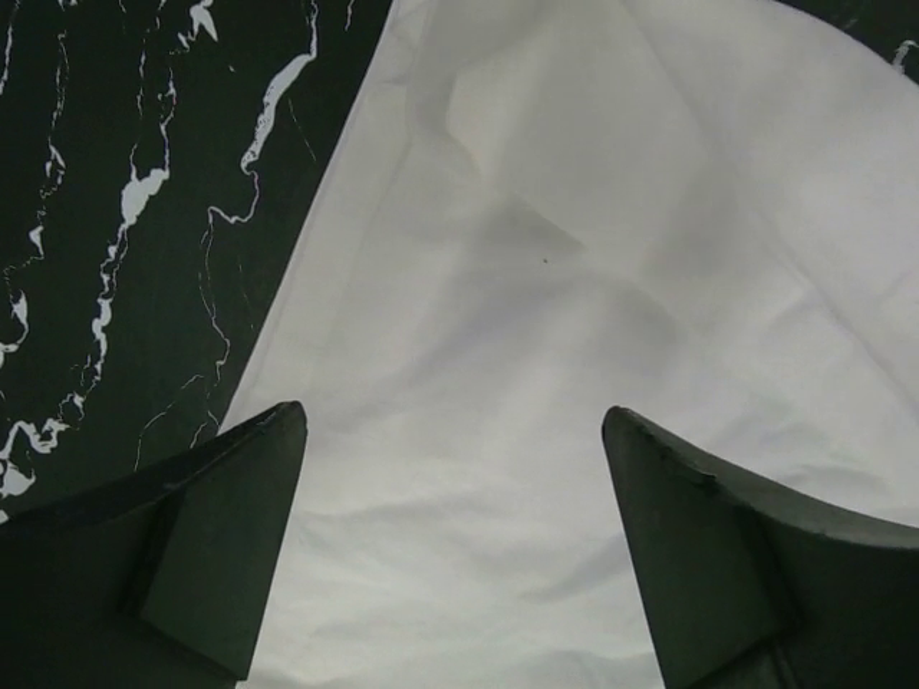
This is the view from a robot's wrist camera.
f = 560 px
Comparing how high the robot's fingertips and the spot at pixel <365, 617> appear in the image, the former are higher.
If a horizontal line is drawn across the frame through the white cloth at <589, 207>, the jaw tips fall below it.
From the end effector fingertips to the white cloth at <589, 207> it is 9 cm.
